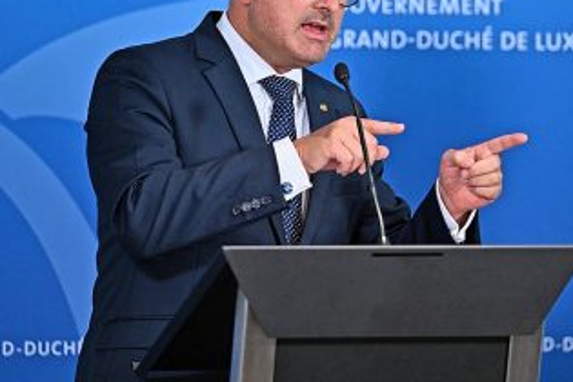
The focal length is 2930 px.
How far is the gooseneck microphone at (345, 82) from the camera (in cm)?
469.9
